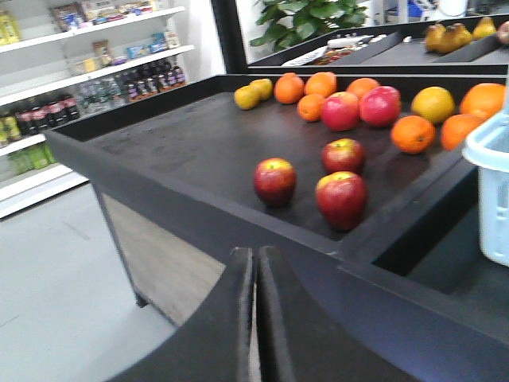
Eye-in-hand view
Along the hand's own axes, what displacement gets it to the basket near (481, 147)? right: 241 mm, then down: 46 mm, then forward: 292 mm
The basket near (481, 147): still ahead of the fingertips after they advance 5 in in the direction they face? yes
